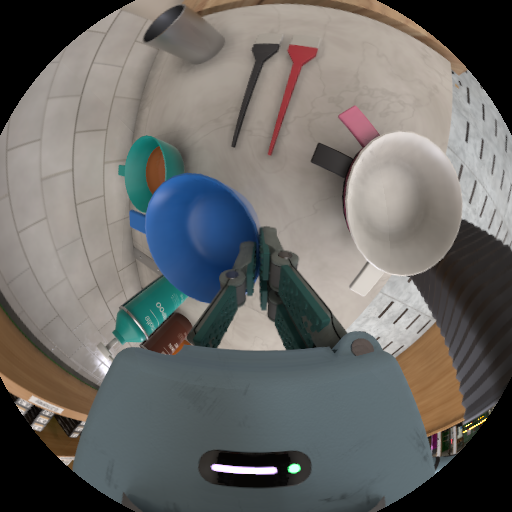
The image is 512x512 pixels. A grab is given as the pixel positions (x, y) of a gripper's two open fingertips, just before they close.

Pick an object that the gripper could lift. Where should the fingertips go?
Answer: [[278, 83], [303, 87]]

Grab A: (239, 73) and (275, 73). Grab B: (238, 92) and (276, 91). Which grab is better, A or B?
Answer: A

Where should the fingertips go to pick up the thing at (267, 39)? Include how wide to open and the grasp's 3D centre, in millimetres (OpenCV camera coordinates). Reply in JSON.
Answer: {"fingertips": [[239, 70], [276, 72]], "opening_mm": 59, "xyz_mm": [2, -260, 136]}

